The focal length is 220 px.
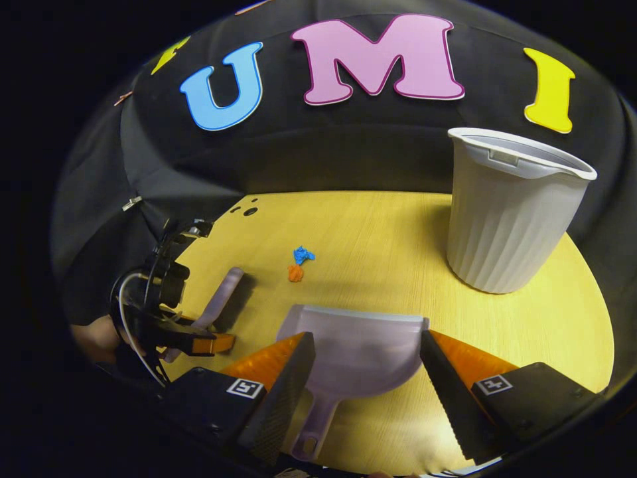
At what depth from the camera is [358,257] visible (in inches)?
15.96

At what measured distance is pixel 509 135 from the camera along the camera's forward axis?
21.7 centimetres

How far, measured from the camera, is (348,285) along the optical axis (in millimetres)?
357

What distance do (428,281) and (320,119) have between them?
47.2cm

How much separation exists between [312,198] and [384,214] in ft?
0.806

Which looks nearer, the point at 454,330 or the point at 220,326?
the point at 454,330

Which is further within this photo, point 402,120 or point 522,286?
point 402,120

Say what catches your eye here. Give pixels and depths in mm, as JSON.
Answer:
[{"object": "broom", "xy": [222, 299], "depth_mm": 351}, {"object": "dustpan", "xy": [354, 351], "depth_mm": 247}, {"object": "desktop", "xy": [387, 226], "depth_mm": 466}, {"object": "ribbed white garbage bin", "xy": [511, 212], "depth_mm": 160}]

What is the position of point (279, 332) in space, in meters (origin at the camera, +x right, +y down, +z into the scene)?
(-0.063, 0.154, 0.283)

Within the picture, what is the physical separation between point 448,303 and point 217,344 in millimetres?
368

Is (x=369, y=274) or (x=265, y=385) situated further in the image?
(x=369, y=274)

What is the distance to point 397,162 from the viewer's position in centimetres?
47.1

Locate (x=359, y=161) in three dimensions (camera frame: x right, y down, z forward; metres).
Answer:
(0.099, -0.227, 0.507)

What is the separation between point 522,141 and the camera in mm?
199

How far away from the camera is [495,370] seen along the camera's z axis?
5.6 cm

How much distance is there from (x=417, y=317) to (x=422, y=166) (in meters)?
0.402

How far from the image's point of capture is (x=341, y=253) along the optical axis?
42.6 cm

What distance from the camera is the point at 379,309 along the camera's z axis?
0.996 ft
